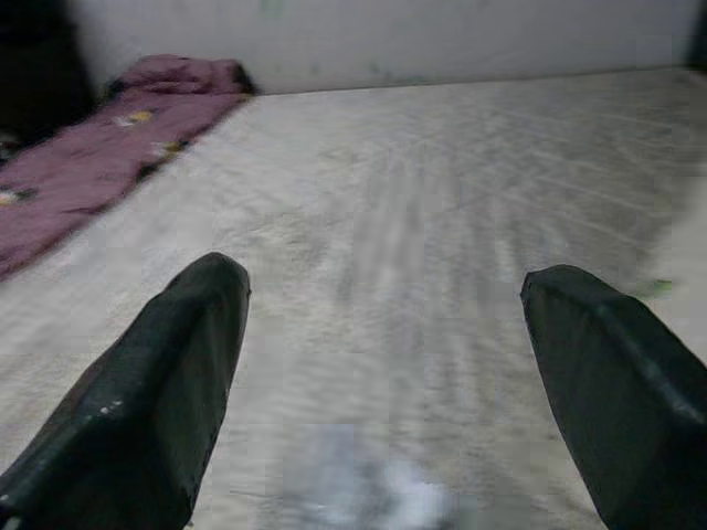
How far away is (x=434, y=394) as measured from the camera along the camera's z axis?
15.96 inches

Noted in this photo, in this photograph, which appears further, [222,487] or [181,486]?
[222,487]

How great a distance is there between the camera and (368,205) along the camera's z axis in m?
0.716

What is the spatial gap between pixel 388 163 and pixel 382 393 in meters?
0.527

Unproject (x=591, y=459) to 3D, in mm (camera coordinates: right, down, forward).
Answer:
(41, 34, 78)

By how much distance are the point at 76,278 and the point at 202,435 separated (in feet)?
2.201

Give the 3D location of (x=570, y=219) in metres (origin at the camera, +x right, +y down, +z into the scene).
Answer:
(0.304, -0.059, 0.630)

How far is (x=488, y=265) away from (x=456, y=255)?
0.044 meters

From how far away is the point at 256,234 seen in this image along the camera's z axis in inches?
26.82

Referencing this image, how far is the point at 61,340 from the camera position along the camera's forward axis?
52.7cm

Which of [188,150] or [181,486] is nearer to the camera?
[181,486]

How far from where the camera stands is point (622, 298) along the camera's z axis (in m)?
0.076

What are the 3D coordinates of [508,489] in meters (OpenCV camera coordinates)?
(0.113, 0.167, 0.329)

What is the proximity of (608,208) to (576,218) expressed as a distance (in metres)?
0.058

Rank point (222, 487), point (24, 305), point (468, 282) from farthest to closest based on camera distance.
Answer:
point (24, 305), point (468, 282), point (222, 487)

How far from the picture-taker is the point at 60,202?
2.710ft

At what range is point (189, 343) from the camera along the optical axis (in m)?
0.067

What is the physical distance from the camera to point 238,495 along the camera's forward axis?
34.7 cm

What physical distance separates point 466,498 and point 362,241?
1.218 ft

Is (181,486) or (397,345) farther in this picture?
(397,345)

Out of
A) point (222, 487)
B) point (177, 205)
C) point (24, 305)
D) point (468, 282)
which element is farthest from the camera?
point (177, 205)

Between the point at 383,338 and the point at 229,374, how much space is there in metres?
0.389

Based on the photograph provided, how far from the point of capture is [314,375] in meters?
0.438
